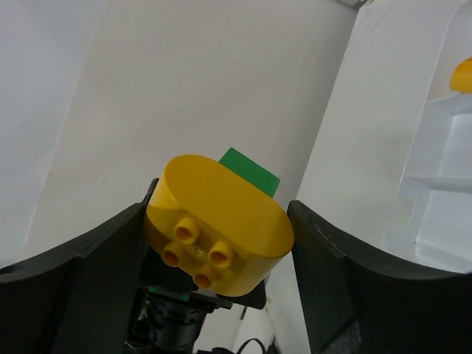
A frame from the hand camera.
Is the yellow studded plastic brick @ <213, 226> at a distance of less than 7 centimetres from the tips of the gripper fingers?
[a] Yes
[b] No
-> [a]
